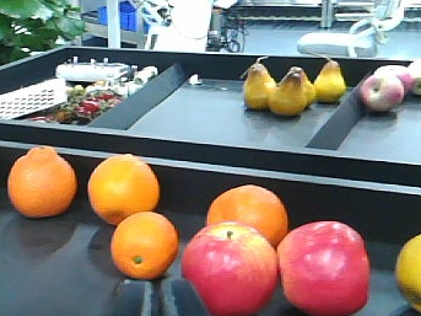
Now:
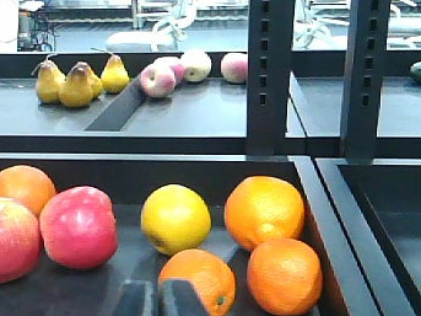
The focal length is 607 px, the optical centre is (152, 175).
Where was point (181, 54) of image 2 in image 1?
[409, 63]
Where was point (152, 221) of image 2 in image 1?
[415, 275]
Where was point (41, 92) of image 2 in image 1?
[248, 97]
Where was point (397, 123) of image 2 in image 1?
out of view
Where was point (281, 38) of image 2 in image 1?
out of view
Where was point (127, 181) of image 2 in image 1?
[365, 213]
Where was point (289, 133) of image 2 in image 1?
out of view
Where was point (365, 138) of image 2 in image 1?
out of view
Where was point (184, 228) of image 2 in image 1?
out of view
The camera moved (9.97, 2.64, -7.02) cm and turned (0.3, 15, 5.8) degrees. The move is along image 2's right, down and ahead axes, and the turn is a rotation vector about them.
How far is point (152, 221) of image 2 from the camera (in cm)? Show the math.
Same point in image 1: (415, 275)
Lens distortion: small
Corrected for the turn = (415, 275) rotated by (-0.3, -15, -5.8) degrees = (250, 253)
Disparity in x = 250 − 152 = 98 px
Pixels from centre = 250 − 152 = 98 px
Depth = (focal length × move right − pixels from centre × move ahead) / disparity = (607 × 9.97 − 98 × (-7.02)) / 98 = (6051.79 − (-687.96)) / 98 = 6739.75 / 98 = 68.8 cm
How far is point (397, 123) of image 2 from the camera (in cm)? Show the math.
Same point in image 1: out of view, so can't triangulate
Depth ≈ 117.6 cm
